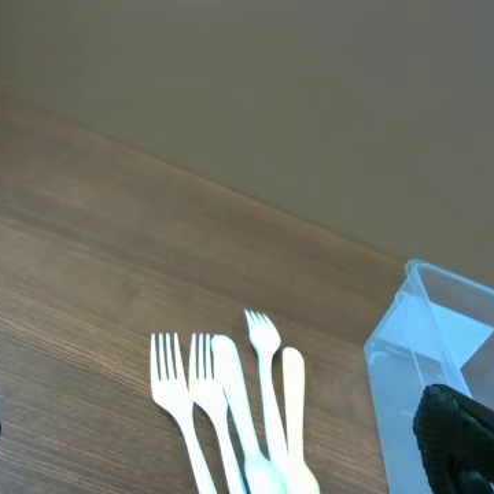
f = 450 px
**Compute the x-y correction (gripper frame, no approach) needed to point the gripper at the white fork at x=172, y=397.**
left: 2.6 centimeters; down: 15.3 centimeters

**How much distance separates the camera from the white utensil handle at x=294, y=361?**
about 36.9 centimeters

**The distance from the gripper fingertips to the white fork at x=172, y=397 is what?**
about 22.1 centimeters

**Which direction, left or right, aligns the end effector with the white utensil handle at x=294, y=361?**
right

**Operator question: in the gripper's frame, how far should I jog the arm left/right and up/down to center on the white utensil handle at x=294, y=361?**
right: 6.9 centimeters; down: 17.5 centimeters

